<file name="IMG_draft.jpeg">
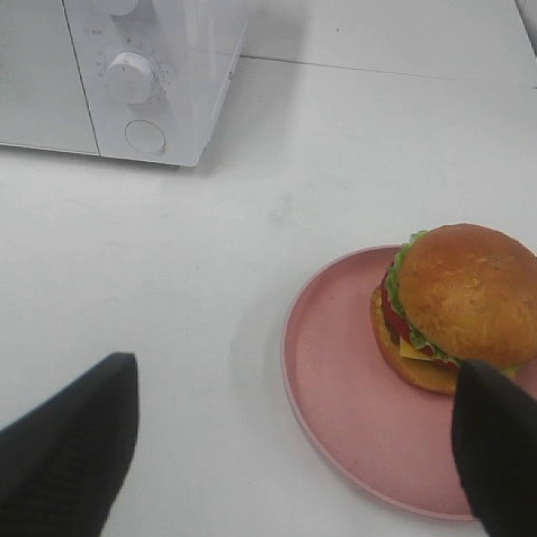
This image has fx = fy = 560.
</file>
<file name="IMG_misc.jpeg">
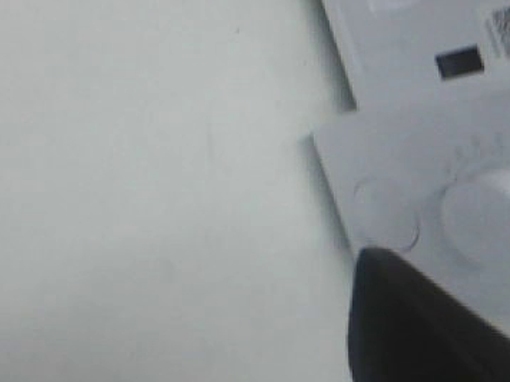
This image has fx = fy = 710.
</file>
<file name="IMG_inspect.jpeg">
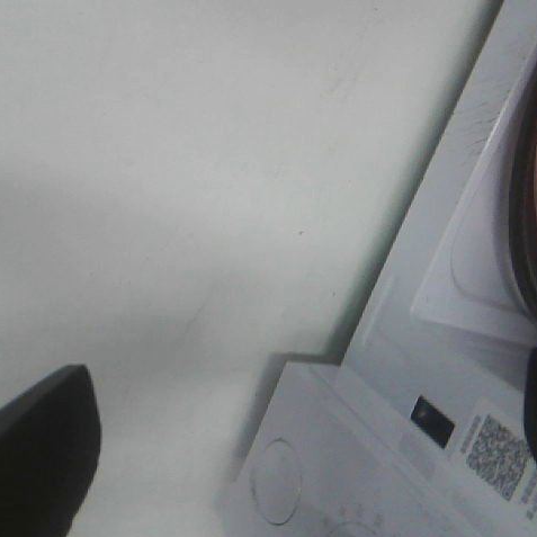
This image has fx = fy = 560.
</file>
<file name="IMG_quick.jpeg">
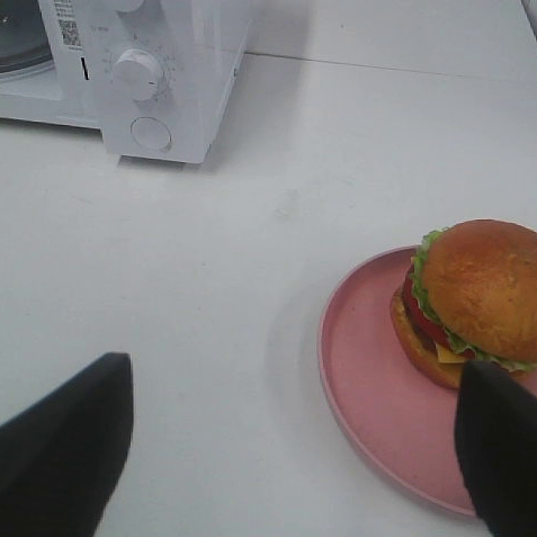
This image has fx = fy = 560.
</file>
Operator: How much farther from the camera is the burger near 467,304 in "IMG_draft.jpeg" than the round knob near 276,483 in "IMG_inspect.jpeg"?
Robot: 0.088 metres.
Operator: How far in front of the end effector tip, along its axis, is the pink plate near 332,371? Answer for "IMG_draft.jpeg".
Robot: Roughly 0.235 metres.
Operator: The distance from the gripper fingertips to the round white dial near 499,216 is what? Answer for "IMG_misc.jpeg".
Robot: Roughly 0.193 metres.
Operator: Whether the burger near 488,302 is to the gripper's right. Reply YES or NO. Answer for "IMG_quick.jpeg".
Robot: YES.
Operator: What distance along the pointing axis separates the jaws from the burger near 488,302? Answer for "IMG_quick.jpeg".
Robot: Roughly 0.201 metres.
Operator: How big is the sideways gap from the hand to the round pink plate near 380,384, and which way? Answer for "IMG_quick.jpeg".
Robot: 0.058 metres right.
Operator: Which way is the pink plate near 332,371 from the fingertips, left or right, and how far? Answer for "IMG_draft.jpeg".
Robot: 0.026 metres right.
